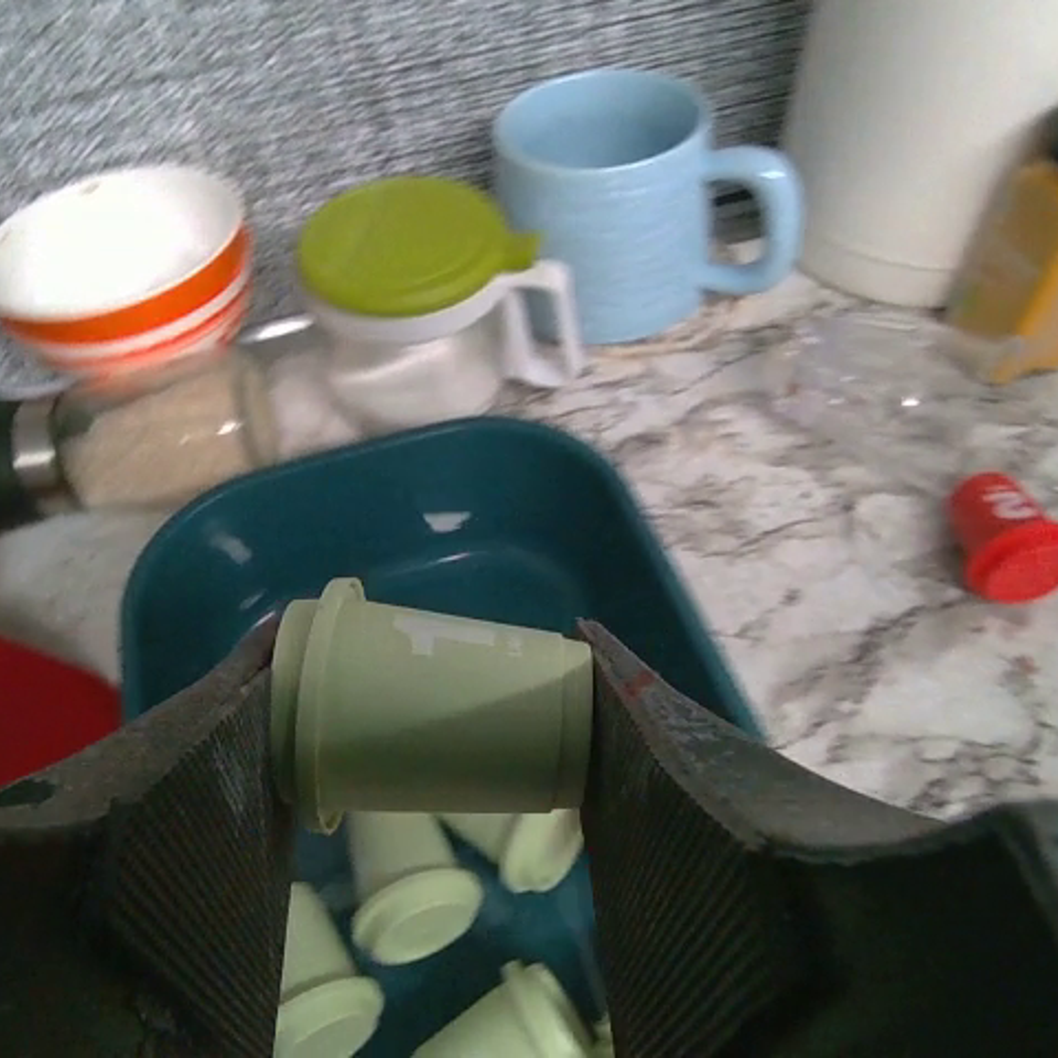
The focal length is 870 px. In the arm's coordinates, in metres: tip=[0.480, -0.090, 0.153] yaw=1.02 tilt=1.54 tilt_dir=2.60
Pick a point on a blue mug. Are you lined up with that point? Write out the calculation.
Blue mug: pixel (620, 241)
Going straight down, the gripper lands at: (463, 853)
Offset right in the picture ≈ 0.068 m
Offset up in the picture ≈ 0.234 m
Picture right, in the arm's axes = (cos(yaw), sin(yaw)) = (cos(1.02), sin(1.02)) = (0.523, 0.852)
Picture up, in the arm's axes = (-sin(yaw), cos(yaw)) = (-0.852, 0.523)
Move = offset right × picture right + offset up × picture up = 0.068 × (0.523, 0.852) + 0.234 × (-0.852, 0.523) = (-0.164, 0.180) m
Goal = tip + move = (0.480, -0.090) + (-0.164, 0.180) = (0.316, 0.090) m
Length of the move = √((-0.164)² + 0.180²) = 0.244 m
Lined up (within 0.02 m)? 0.244 ≥ 0.02, so no
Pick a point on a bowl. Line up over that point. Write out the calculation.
Bowl: pixel (122, 274)
Going straight down, the gripper lands at: (463, 853)
Offset right in the picture ≈ -0.160 m
Offset up in the picture ≈ 0.269 m
Picture right, in the arm's axes = (cos(yaw), sin(yaw)) = (cos(1.02), sin(1.02)) = (0.523, 0.852)
Picture up, in the arm's axes = (-sin(yaw), cos(yaw)) = (-0.852, 0.523)
Move = offset right × picture right + offset up × picture up = -0.160 × (0.523, 0.852) + 0.269 × (-0.852, 0.523) = (-0.313, 0.004) m
Goal = tip + move = (0.480, -0.090) + (-0.313, 0.004) = (0.167, -0.086) m
Length of the move = √((-0.313)² + 0.004²) = 0.313 m
Lined up before the move (within 0.02 m)? 0.313 ≥ 0.02, so no
